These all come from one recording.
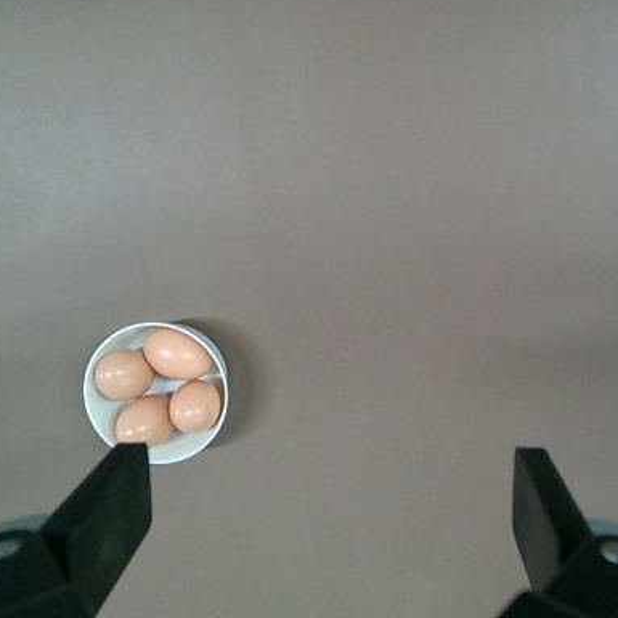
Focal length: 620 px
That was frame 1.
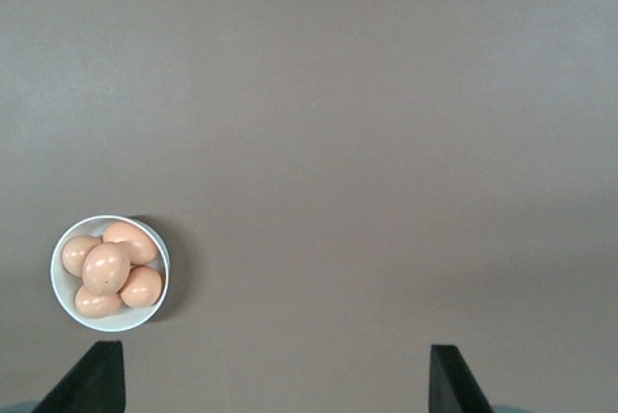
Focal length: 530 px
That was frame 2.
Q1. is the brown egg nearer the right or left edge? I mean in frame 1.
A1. Left.

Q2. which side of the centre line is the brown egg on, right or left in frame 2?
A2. Left.

